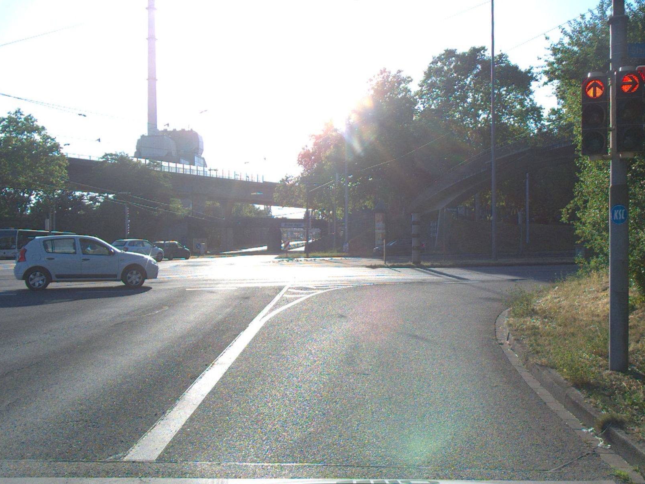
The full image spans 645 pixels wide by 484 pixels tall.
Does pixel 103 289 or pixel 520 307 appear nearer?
pixel 520 307

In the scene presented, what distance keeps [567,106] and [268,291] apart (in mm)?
9731

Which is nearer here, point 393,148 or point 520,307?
point 520,307

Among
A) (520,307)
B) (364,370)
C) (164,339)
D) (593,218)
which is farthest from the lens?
(593,218)

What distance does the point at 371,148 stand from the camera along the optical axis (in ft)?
249

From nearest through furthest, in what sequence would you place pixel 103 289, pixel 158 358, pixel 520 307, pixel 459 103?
pixel 158 358
pixel 520 307
pixel 103 289
pixel 459 103

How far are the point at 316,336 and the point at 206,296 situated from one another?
7.69 meters

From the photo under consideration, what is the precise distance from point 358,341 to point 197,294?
29.7 feet

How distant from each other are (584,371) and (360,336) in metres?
4.22

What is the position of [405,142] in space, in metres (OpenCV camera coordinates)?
(10.05, -11.48, 78.39)

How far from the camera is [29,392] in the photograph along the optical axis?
6.61m

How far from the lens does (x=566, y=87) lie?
1219cm

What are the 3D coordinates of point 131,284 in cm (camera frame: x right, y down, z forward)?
(-608, 130, 2103)

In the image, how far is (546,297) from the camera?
14.4 meters

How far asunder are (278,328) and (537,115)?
68990 millimetres

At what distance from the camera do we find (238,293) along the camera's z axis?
58.5ft

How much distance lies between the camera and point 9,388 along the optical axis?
6840 mm

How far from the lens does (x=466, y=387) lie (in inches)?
268

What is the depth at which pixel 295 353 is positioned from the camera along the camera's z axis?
340 inches

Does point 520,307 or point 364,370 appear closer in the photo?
point 364,370

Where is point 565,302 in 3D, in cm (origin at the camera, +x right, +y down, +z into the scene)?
(467, 110, 1232)

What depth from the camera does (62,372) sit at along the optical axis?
295 inches

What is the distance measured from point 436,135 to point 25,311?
62099mm
